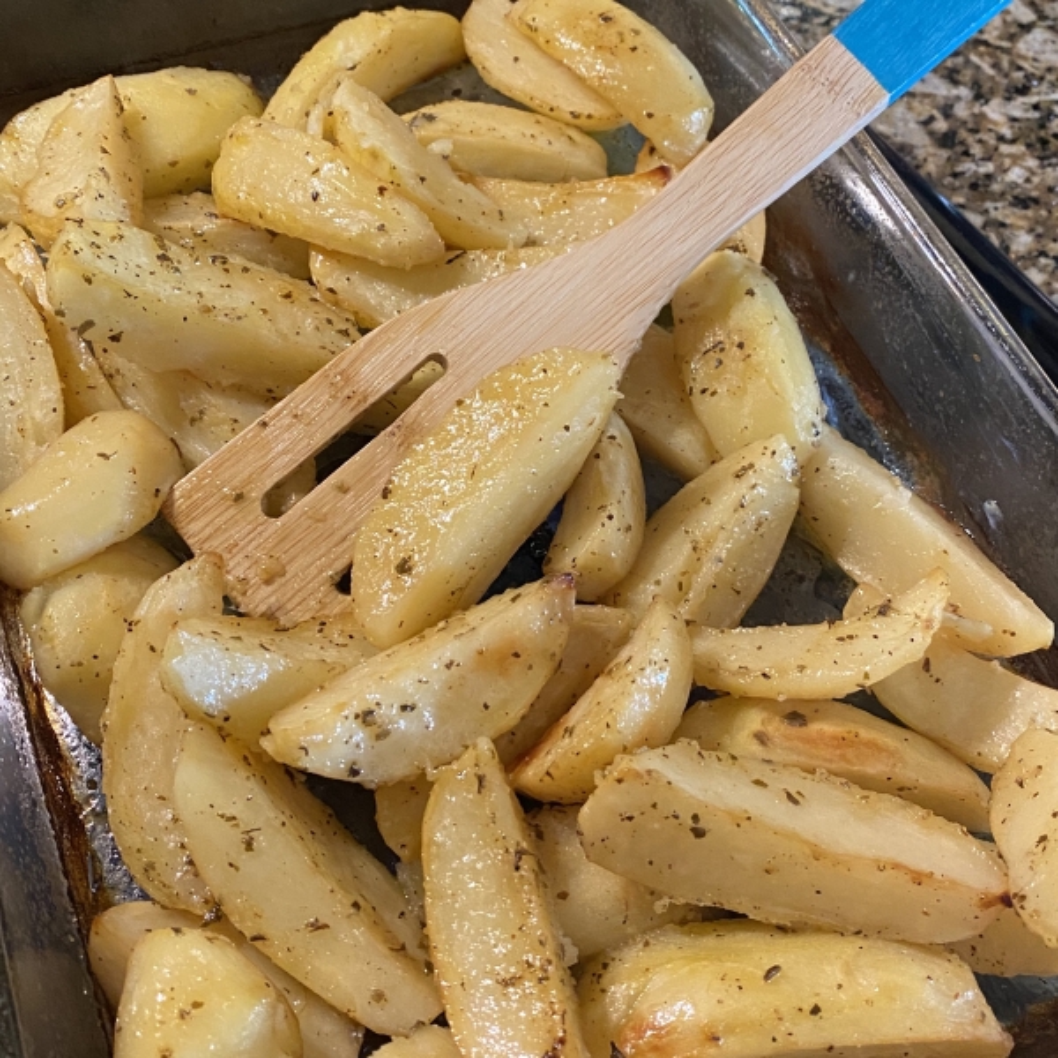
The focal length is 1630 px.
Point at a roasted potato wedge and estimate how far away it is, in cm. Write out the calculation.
Pixel: (790, 845)
Edges: (586, 803), (1005, 894)
Span in pixels = √((1005 - 586)² + (894 - 803)²) = 429 px
Actual span ≈ 9.2 cm
Distance = focal length × actual span / span in pixels = 1630 × 9.2 / 429 = 35.0 cm
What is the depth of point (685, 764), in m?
0.346
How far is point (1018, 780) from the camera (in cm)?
37.3
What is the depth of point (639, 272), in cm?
42.0
